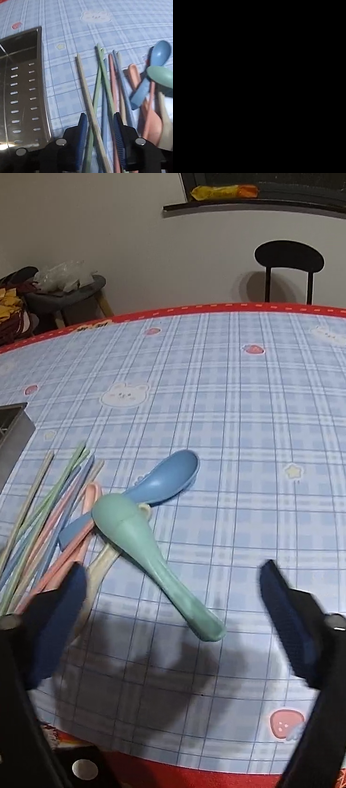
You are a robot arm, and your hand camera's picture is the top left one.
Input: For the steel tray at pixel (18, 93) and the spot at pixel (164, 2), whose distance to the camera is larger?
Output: spot at pixel (164, 2)
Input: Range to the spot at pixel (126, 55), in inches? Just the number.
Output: 9
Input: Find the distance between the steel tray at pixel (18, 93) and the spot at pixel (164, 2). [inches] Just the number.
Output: 18
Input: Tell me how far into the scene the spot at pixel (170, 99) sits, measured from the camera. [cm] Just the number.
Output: 19
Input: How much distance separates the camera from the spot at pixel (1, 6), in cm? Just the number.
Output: 31
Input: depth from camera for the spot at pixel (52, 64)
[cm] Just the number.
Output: 22
